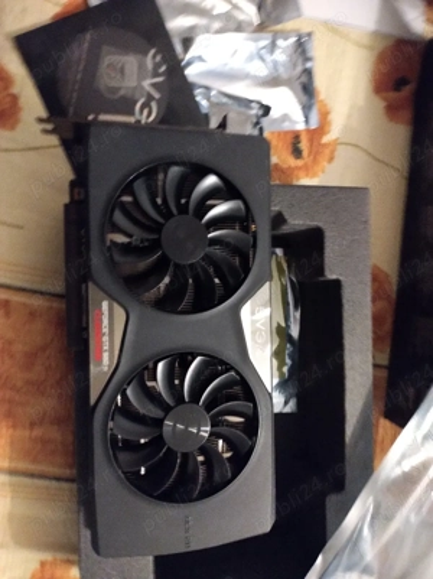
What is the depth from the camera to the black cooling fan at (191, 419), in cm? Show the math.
Edge pixels: (183, 354), (183, 503)
Actual size across the view ≈ 9.0 cm
Size in the image = 503 − 354 = 149 px
Focal length ≈ 420 px
Distance from the camera = focal length × actual size / size in the image = 420 × 9.0 / 149 = 25.4 cm
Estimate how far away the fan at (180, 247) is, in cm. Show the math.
Edge pixels: (105, 239), (255, 239)
Actual size across the view ≈ 9.0 cm
Size in the image = 255 − 105 = 150 px
Distance from the camera = focal length × actual size / size in the image = 420 × 9.0 / 150 = 25.2 cm
